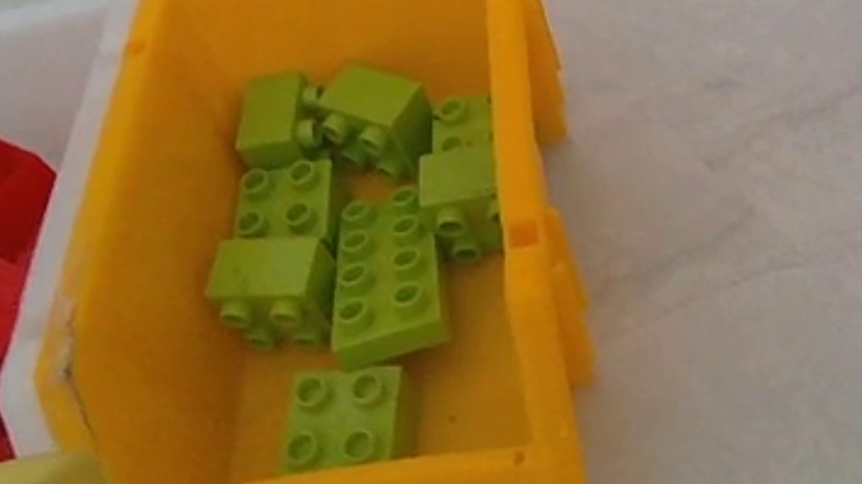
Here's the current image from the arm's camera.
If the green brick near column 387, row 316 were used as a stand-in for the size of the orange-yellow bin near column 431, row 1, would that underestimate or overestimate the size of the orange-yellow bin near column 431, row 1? underestimate
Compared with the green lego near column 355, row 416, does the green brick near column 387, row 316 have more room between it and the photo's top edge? no
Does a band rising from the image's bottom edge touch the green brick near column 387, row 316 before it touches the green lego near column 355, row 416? no
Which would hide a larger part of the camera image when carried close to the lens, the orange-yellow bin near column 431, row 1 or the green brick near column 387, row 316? the orange-yellow bin
